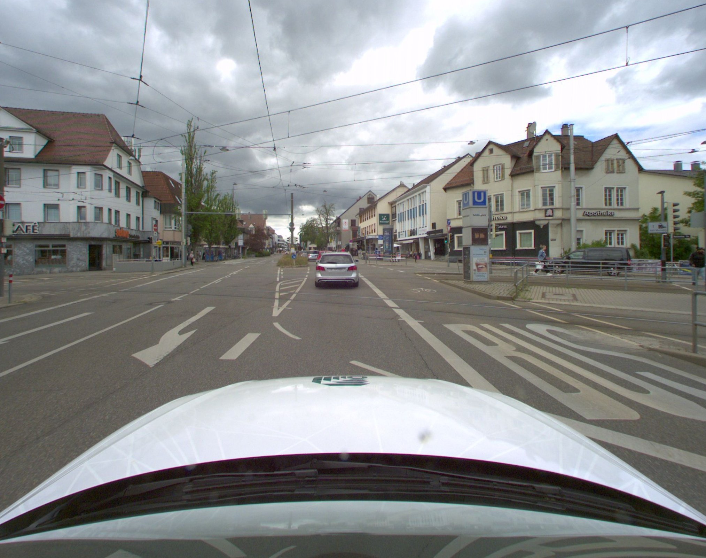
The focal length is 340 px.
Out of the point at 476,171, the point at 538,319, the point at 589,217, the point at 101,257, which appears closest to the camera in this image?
the point at 538,319

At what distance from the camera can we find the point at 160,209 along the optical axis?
47.1 meters

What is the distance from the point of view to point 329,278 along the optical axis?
13.0 metres

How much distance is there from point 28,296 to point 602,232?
135ft

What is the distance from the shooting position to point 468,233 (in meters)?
13.9

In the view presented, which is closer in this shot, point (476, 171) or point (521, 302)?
point (521, 302)

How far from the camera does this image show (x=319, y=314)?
8462 millimetres

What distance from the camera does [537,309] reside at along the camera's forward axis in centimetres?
913

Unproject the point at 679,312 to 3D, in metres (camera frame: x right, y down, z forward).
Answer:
(7.92, 0.78, 8.79)

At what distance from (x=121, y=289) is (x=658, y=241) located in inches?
2030

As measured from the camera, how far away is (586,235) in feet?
105

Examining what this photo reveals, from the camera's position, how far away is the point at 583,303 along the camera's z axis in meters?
9.85

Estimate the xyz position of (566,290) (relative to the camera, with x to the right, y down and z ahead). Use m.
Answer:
(7.77, 0.36, 12.90)

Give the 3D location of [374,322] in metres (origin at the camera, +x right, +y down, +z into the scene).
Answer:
(0.42, 0.91, 7.41)

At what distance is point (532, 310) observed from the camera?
8970mm

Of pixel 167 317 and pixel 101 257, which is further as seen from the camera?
pixel 101 257

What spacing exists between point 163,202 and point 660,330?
54.2 meters

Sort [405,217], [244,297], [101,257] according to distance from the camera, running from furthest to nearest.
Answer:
1. [405,217]
2. [101,257]
3. [244,297]

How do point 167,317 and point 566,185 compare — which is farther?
point 566,185

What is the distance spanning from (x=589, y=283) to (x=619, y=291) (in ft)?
8.66

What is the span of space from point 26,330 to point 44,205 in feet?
95.7

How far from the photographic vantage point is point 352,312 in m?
8.56

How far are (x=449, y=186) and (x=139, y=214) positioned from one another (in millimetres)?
37202
